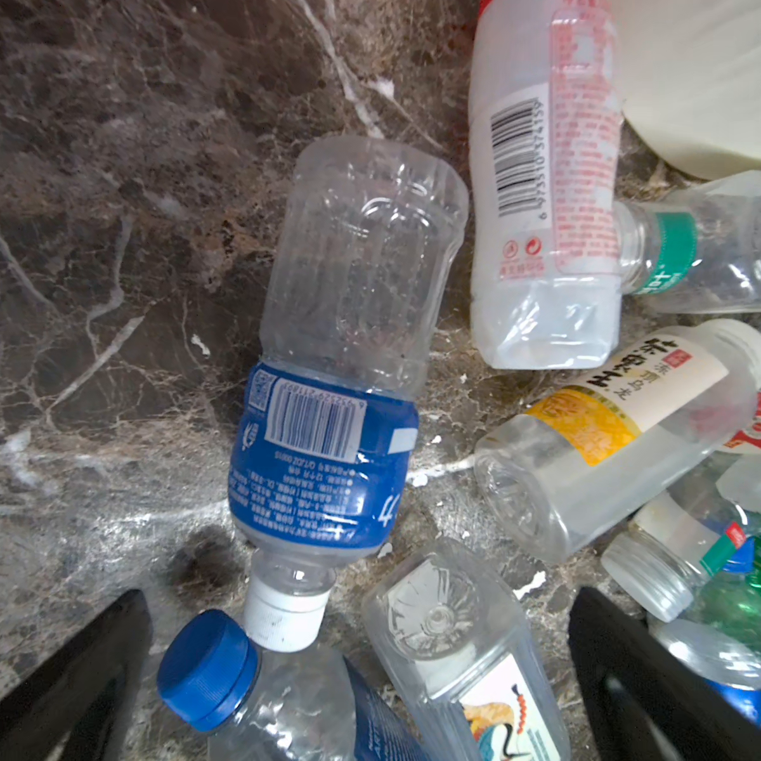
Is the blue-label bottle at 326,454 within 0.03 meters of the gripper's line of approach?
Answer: yes
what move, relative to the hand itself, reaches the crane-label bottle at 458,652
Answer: right 0.038 meters, down 0.075 meters, forward 0.037 meters
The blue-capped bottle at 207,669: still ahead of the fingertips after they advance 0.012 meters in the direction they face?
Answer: yes
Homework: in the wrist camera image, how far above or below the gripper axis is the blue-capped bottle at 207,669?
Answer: down 0.062 meters
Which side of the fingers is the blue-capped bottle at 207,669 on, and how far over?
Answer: left 0.051 meters
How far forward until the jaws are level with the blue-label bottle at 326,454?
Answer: approx. 0.040 meters
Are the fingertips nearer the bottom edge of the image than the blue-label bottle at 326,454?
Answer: yes
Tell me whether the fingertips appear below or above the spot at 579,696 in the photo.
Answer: above
